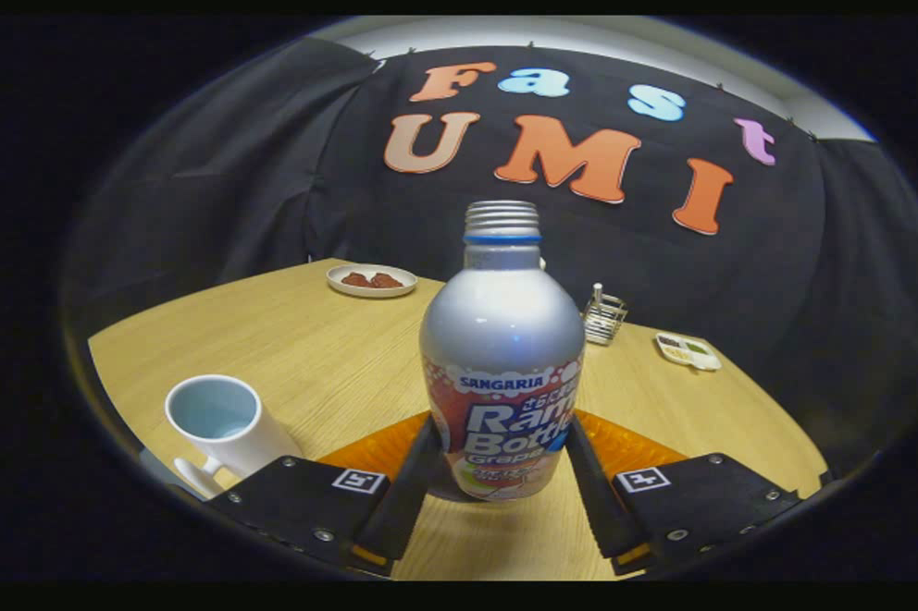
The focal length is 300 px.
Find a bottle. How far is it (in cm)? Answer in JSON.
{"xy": [502, 372], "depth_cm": 9.5}
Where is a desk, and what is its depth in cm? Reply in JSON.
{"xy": [330, 355], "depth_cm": 33.1}
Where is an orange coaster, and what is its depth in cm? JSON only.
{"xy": [635, 449], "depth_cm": 9.5}
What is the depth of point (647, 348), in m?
0.599
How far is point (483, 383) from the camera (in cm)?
9.7
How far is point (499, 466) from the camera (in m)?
0.113
